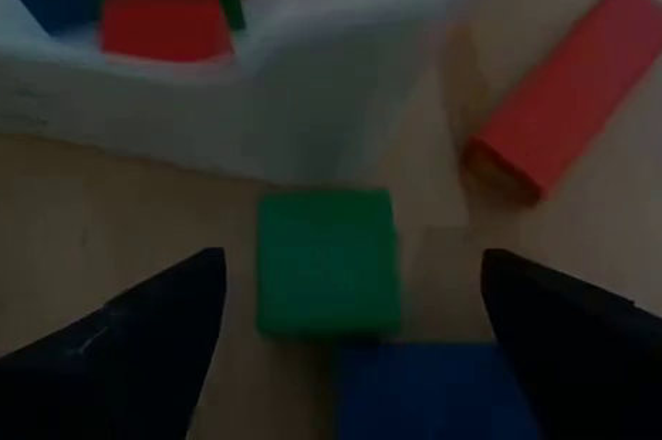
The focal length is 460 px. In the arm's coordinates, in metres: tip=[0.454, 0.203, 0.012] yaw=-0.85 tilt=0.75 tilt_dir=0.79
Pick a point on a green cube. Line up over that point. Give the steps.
Green cube: at (327, 263)
Spot straight below the gripper: (358, 265)
Gap right in the image ≈ -0.008 m
Gap up in the image ≈ -0.001 m
Image right, in the arm's axes = (cos(yaw), sin(yaw)) = (cos(-0.85), sin(-0.85)) = (0.660, -0.751)
Image up, in the arm's axes = (-sin(yaw), cos(yaw)) = (0.751, 0.660)
Move = gap right × image right + gap up × image up = -0.008 × (0.660, -0.751) + (-0.001) × (0.751, 0.660) = (-0.006, 0.005) m
Target = tip + move = (0.454, 0.203) + (-0.006, 0.005) = (0.448, 0.208) m
Distance to move = √((-0.006)² + 0.005²) = 0.008 m
Lined up already (within 0.02 m)? 0.008 < 0.02, so yes
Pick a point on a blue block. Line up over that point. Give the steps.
Blue block: at (438, 391)
Spot straight below the gripper: (358, 265)
Gap right in the image ≈ 0.017 m
Gap up in the image ≈ -0.027 m
Image right, in the arm's axes = (cos(yaw), sin(yaw)) = (cos(-0.85), sin(-0.85)) = (0.660, -0.751)
Image up, in the arm's axes = (-sin(yaw), cos(yaw)) = (0.751, 0.660)
Move = gap right × image right + gap up × image up = 0.017 × (0.660, -0.751) + (-0.027) × (0.751, 0.660) = (-0.009, -0.031) m
Target = tip + move = (0.454, 0.203) + (-0.009, -0.031) = (0.445, 0.172) m
Distance to move = √((-0.009)² + (-0.031)²) = 0.032 m
Lined up already (within 0.02 m)? 0.032 ≥ 0.02, so no
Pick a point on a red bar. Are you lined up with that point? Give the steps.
Red bar: at (573, 85)
Spot straight below the gripper: (358, 265)
Gap right in the image ≈ 0.064 m
Gap up in the image ≈ 0.054 m
Image right, in the arm's axes = (cos(yaw), sin(yaw)) = (cos(-0.85), sin(-0.85)) = (0.660, -0.751)
Image up, in the arm's axes = (-sin(yaw), cos(yaw)) = (0.751, 0.660)
Move = gap right × image right + gap up × image up = 0.064 × (0.660, -0.751) + 0.054 × (0.751, 0.660) = (0.083, -0.012) m
Target = tip + move = (0.454, 0.203) + (0.083, -0.012) = (0.537, 0.191) m
Distance to move = √(0.083² + (-0.012)²) = 0.084 m
Lined up (within 0.02 m)? 0.084 ≥ 0.02, so no
